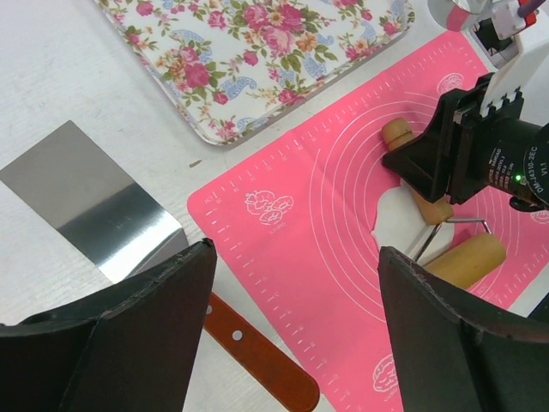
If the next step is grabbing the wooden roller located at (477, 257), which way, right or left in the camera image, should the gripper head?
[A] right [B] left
A
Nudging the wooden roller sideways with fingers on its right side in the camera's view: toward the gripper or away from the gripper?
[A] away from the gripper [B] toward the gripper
B
